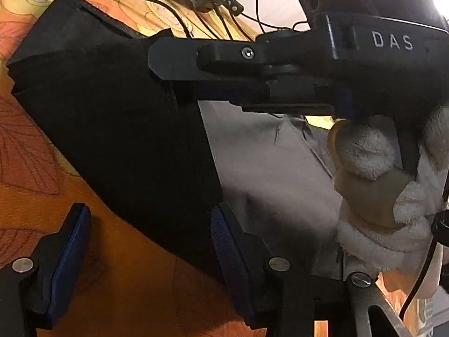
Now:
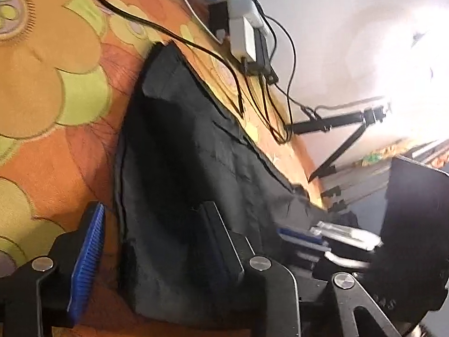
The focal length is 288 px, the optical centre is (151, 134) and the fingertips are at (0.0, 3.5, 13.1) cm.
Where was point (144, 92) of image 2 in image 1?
[29, 52]
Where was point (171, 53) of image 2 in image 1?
[64, 3]
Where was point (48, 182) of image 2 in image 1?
out of view
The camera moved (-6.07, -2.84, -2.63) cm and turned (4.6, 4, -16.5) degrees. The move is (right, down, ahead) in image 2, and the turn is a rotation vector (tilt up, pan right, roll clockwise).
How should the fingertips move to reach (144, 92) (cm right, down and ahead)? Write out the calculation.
In image 1: (29, 52)
Lens distortion: noticeable, but triangulation still works here
Corrected for the turn = (29, 52) rotated by (-4.6, -4, 16.5) degrees = (34, 40)
Parallax in x = 34 - 144 = -110 px
Pixels from centre = 34 - 151 = -117 px
Depth = (focal length * move right - pixels from centre * move ahead) / parallax = (288 * (-6.07) - (-117) * (-2.63)) / (-110) = (-1748.16 - 307.71) / (-110) = -2055.87 / (-110) = 18.7 cm
Right of the camera = (x - centre x) * depth / focal length = (144 - 151) * 18.7 / 288 = -0.5 cm
Down from the camera = (y - centre y) * depth / focal length = (92 - 134) * 18.7 / 288 = -2.7 cm
Offset = (right, down, depth) - fingertips = (-0.5, -2.7, 18.7) - (0.0, 3.5, 13.1) = (-0.5, -6.2, 5.6) cm
Would the fingertips close on that exact spot? no
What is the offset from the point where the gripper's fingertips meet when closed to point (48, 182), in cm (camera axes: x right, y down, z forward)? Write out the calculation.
In image 1: out of view, so can't triangulate
Depth: about 11.8 cm
Right of the camera: about -4.4 cm
Down from the camera: about 2.1 cm
Offset = (right, down, depth) - fingertips = (-4.4, 2.1, 11.8) - (0.0, 3.5, 13.1) = (-4.4, -1.4, -1.3) cm
Would the fingertips close on that exact spot? maybe
